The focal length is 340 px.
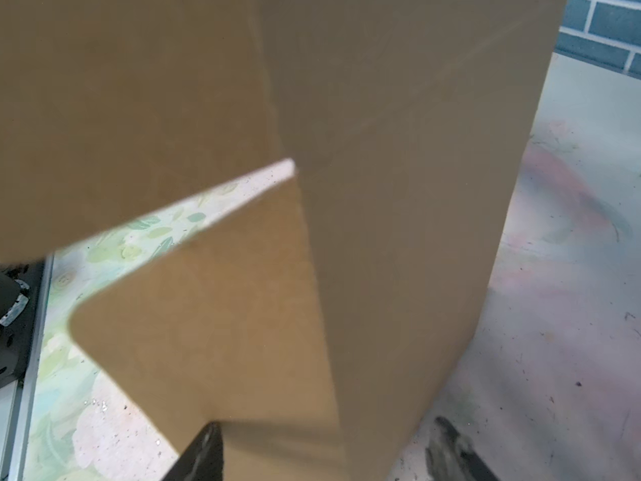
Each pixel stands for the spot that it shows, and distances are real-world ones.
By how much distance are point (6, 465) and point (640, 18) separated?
76.9cm

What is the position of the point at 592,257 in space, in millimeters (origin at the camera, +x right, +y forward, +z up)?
(219, 278, -13)

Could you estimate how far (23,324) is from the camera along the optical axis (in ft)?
1.25

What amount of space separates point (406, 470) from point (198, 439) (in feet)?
0.60

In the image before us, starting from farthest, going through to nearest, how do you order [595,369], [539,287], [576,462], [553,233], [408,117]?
[553,233]
[539,287]
[595,369]
[576,462]
[408,117]

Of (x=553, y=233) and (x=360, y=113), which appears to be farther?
(x=553, y=233)

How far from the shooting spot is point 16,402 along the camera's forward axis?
0.33 meters

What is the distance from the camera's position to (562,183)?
330 mm

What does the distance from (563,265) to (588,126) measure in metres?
0.18

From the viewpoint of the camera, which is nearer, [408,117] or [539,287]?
[408,117]

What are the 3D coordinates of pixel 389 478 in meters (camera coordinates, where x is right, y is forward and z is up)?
(0.044, 0.220, -0.142)

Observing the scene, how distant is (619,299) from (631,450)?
0.10m

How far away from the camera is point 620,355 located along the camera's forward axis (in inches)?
9.13

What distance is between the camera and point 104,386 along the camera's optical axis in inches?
12.49

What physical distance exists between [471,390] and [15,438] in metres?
0.40

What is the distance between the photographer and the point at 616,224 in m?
0.29

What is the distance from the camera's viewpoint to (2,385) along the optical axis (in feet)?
1.14

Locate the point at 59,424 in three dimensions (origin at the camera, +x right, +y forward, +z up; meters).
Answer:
(-0.235, 0.304, -0.154)

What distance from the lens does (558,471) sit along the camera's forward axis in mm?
203

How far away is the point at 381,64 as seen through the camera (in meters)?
0.07

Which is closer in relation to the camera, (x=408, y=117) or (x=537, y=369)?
(x=408, y=117)

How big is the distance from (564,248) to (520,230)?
3.5 cm

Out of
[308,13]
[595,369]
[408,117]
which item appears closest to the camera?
[308,13]
